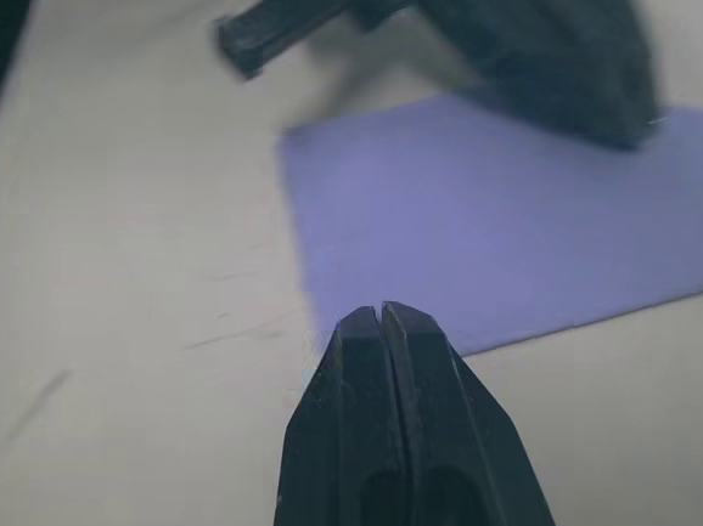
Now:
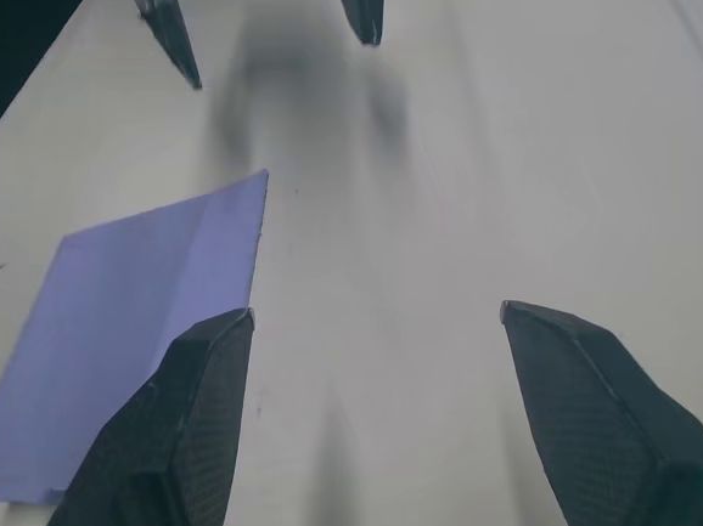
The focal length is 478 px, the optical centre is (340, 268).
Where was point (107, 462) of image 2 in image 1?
on the gripper
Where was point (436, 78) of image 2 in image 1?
out of view
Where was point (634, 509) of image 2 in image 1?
on the gripper
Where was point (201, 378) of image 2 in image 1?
on the gripper
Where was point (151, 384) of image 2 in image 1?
on the gripper
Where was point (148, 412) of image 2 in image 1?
on the gripper
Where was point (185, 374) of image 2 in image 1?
on the gripper
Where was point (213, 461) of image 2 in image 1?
on the gripper
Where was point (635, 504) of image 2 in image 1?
on the gripper
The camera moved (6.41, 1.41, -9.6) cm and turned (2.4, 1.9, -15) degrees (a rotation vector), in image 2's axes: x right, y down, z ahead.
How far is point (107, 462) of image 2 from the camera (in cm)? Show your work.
In image 1: it moves with the camera, so can't triangulate
Estimated depth: about 6.0 cm
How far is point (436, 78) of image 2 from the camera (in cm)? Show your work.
In image 1: out of view, so can't triangulate
Estimated depth: about 25.6 cm
